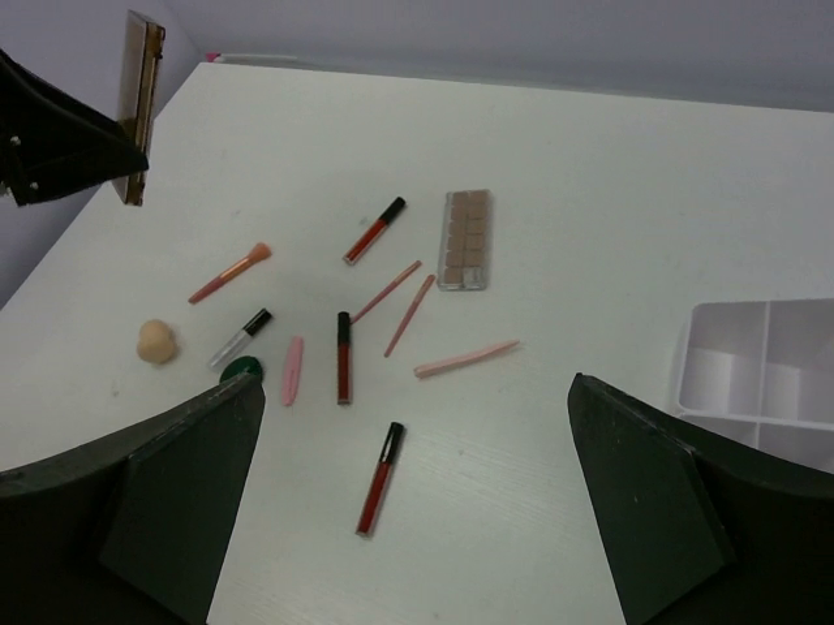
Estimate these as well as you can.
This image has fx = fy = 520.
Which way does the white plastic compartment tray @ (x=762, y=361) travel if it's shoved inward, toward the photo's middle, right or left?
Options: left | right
left
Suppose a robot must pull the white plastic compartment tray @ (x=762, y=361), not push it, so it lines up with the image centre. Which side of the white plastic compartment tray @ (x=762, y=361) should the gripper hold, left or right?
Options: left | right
left
